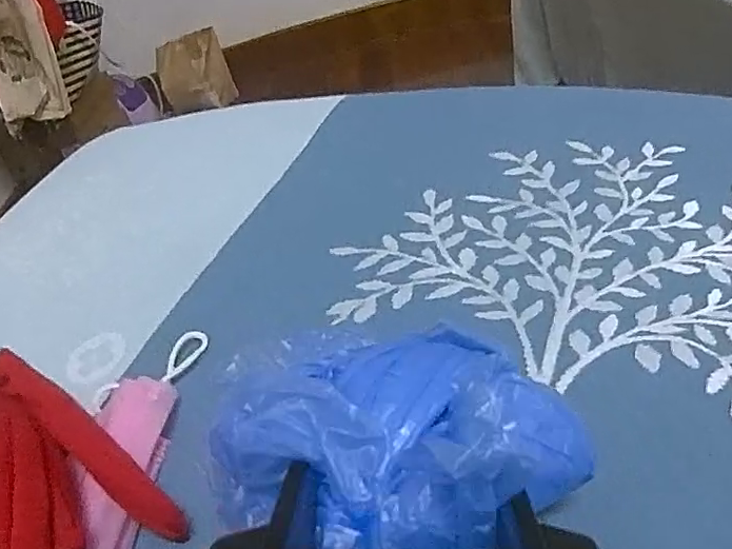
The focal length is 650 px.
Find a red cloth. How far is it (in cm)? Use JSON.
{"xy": [23, 422], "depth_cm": 17.9}
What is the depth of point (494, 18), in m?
1.929
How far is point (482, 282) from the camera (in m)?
0.248
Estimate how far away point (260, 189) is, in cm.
34.8
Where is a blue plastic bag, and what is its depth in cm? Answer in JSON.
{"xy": [421, 435], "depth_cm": 13.1}
